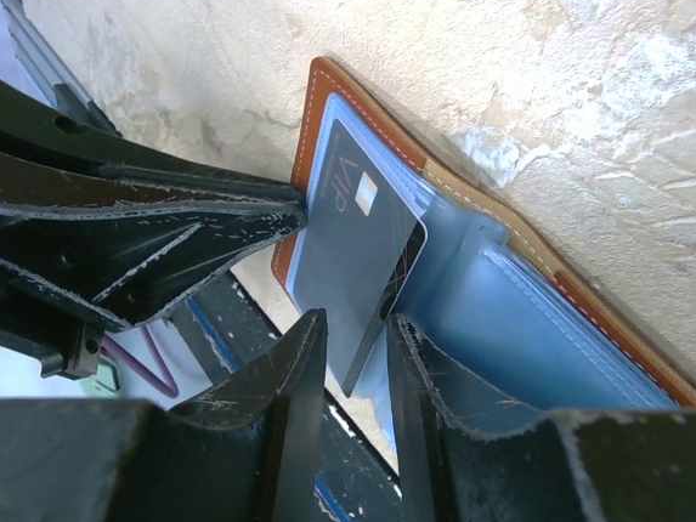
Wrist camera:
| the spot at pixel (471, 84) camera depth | 11.4 centimeters |
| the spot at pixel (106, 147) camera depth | 15.4 centimeters |
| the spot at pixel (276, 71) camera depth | 17.6 centimeters |
